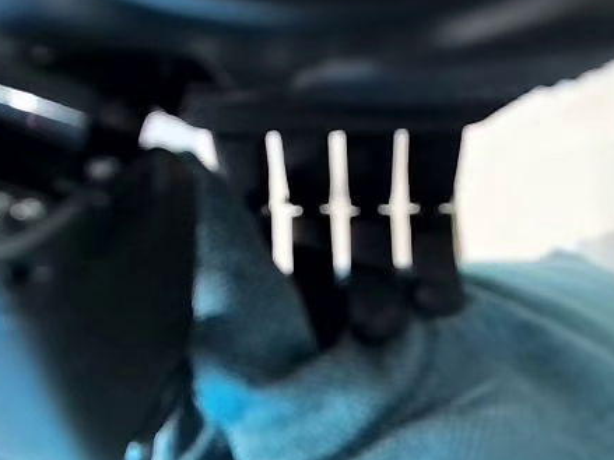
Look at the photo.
From this vantage point, how far off is the spot at pixel (494, 53)?
[A] 5 centimeters
[B] 3 centimeters
[C] 2 centimeters
-> A
Give me the depth of the spot at pixel (424, 126).
[A] 4 centimeters
[B] 9 centimeters
[C] 19 centimeters
-> B
Quick one: depth of the spot at pixel (333, 189)?
[A] 6 centimeters
[B] 3 centimeters
[C] 13 centimeters
-> C
Compute the depth of the spot at pixel (504, 392) in camera coordinates.
[A] 10 centimeters
[B] 6 centimeters
[C] 3 centimeters
-> A
Are the camera and the spot at pixel (576, 435) separated by more than 30 centimeters?
[A] No
[B] Yes
-> A
Along the viewing direction, how far away is the spot at pixel (463, 422)?
[A] 18 centimeters
[B] 3 centimeters
[C] 10 centimeters
[D] 5 centimeters
-> C
Need depth of the spot at pixel (456, 108) from the camera.
[A] 24 centimeters
[B] 7 centimeters
[C] 43 centimeters
[D] 13 centimeters
-> B
